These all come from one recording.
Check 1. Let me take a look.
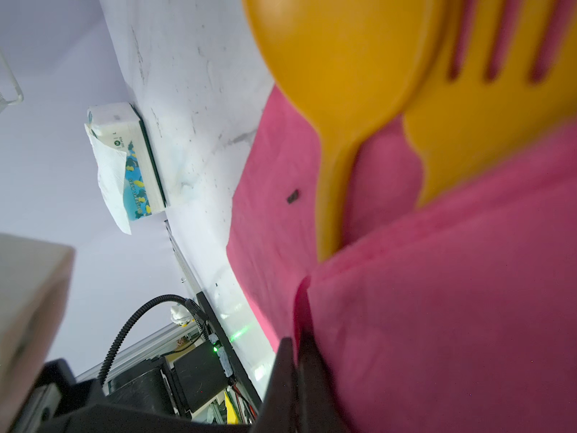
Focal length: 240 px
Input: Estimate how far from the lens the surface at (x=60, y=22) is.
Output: 33.0 cm.
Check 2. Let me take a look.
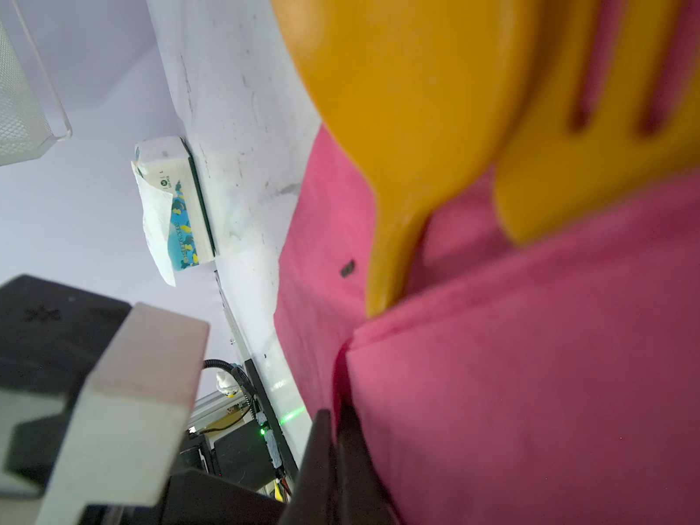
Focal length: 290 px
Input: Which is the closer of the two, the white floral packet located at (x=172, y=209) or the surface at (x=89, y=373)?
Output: The surface at (x=89, y=373).
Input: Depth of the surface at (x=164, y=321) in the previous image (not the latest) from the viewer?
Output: 66.2 cm.
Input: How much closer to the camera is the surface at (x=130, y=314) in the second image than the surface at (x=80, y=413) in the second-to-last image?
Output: 2.1 cm.
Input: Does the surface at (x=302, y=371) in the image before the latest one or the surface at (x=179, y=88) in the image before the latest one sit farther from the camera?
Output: The surface at (x=179, y=88) in the image before the latest one.
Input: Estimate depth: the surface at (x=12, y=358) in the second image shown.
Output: 4.8 cm.
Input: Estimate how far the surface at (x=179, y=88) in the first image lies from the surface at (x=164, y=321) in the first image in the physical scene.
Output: 66.2 cm.
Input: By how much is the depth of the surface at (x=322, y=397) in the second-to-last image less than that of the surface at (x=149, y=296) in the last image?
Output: 43.6 cm.
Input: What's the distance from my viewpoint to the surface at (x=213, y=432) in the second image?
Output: 30.6 cm.
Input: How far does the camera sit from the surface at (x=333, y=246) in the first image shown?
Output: 7.0 cm.
